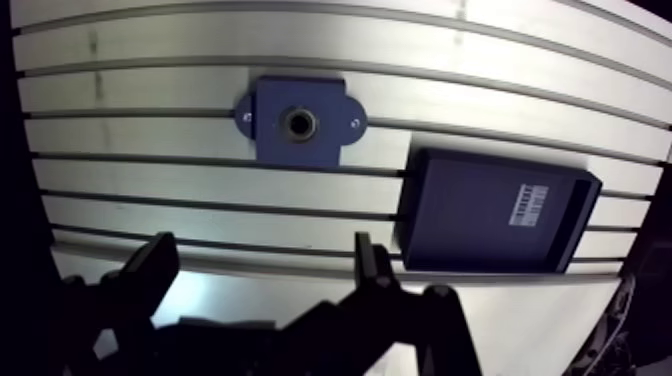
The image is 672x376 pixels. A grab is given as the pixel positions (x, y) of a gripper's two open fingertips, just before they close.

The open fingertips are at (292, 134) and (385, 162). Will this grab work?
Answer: No

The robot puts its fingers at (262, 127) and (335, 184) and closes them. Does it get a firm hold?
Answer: No

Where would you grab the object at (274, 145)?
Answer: [[252, 104], [351, 83]]

